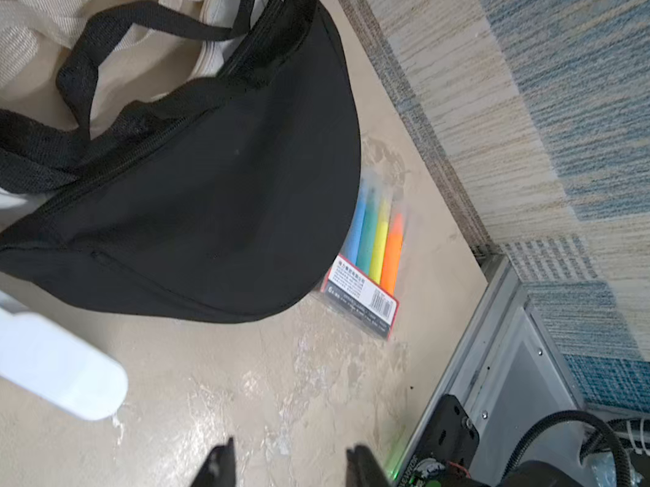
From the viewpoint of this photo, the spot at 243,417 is 31.5 centimetres away.
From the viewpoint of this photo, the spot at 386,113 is 46.9 centimetres away.
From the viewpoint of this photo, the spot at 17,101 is 23.9 centimetres away.
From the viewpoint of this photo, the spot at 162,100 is 26.5 centimetres away.
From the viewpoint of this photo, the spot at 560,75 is 42.7 centimetres away.
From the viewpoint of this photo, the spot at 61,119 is 25.6 centimetres away.
